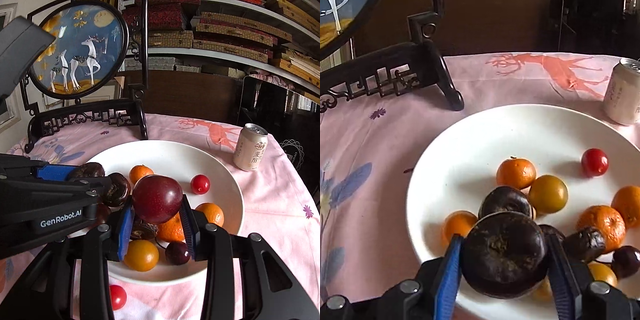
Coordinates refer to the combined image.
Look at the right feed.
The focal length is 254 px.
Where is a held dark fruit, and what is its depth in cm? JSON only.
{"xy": [504, 254], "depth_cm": 10.6}
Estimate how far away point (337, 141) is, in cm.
30.7
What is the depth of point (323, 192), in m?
0.243
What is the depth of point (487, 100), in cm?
37.5
